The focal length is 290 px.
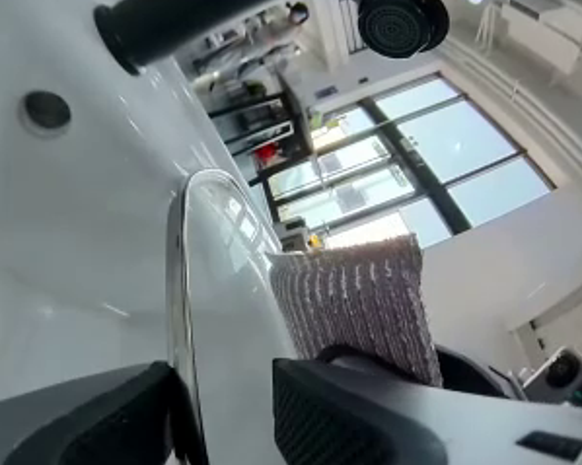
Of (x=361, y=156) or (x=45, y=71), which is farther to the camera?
(x=361, y=156)

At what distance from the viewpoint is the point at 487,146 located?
4.262 meters

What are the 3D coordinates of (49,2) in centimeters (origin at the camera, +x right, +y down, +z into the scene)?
(-10.2, -10.4, 8.0)

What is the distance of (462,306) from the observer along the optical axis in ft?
10.731

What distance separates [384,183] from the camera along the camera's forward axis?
4474mm

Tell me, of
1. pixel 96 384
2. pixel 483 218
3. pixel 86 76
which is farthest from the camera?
pixel 483 218

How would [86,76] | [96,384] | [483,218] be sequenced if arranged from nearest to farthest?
[96,384] < [86,76] < [483,218]

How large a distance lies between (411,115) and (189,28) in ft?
18.224

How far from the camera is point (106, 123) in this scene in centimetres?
11.3

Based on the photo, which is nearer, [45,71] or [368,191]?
[45,71]

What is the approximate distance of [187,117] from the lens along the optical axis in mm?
216

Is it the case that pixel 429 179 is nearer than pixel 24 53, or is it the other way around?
pixel 24 53

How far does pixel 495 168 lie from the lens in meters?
4.097

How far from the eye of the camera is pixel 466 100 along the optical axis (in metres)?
4.740

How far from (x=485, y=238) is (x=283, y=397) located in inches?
165.62

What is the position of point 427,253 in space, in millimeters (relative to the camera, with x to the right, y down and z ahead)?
(1699, 272, 3635)

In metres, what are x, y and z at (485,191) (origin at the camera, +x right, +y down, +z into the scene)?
(2.815, -0.544, 3.997)

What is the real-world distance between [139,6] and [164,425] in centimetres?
17.4

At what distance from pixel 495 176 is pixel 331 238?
8.581ft

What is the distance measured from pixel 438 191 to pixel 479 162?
85.6cm

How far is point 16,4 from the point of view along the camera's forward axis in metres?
0.061

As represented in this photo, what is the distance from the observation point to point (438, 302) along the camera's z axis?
335.0 cm
